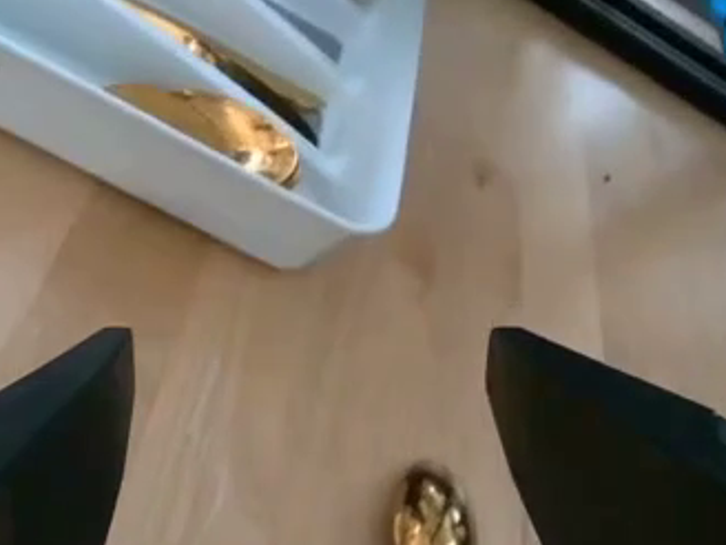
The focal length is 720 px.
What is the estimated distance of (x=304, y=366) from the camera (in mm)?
251

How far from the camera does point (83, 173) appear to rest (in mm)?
239

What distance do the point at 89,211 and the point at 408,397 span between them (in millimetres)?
132

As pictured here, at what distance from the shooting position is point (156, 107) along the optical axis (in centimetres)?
23.5

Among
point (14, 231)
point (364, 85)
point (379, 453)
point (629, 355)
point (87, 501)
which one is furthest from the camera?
point (629, 355)

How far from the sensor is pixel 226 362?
0.23m

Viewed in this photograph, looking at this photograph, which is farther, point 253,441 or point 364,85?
point 364,85

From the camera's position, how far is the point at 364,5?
1.201ft

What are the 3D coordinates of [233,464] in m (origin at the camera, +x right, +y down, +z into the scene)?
(-0.040, 0.058, 0.217)

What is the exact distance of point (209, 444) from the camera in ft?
0.71

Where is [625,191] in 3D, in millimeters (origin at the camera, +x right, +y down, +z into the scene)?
(151, -48, 445)

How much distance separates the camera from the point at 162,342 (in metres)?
0.22

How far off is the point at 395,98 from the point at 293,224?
0.293 ft

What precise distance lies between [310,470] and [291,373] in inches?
1.30

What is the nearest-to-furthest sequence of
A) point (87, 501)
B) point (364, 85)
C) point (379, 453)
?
point (87, 501), point (379, 453), point (364, 85)

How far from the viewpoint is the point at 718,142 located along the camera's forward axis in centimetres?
56.3

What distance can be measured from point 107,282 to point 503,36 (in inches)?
13.38

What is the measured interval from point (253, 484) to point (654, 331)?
9.54 inches

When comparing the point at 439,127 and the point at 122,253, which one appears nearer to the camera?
the point at 122,253

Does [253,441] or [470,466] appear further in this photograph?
[470,466]

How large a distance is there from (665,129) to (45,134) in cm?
44.0

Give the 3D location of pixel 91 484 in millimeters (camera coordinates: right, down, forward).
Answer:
(-32, 25, 82)

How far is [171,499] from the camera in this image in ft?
0.66
